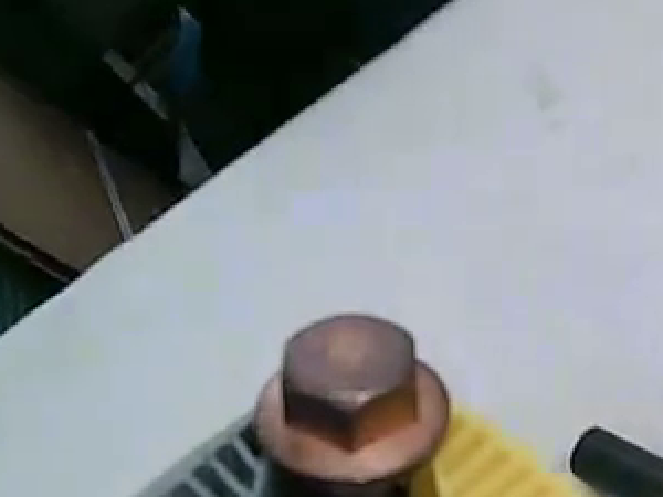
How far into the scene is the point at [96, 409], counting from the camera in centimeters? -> Its depth is about 47.2 cm.
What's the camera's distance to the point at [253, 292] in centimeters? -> That's 46.2 cm.
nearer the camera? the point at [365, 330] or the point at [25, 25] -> The point at [365, 330] is the nearer one.
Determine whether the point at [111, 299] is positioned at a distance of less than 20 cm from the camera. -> Nope
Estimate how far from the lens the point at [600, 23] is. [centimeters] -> That's 43.9 cm.
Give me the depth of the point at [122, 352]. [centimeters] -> I'd say 48.7 cm.
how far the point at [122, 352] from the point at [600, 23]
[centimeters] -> Somewhere around 27.1 cm.
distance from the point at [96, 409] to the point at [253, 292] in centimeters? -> Roughly 9.1 cm.
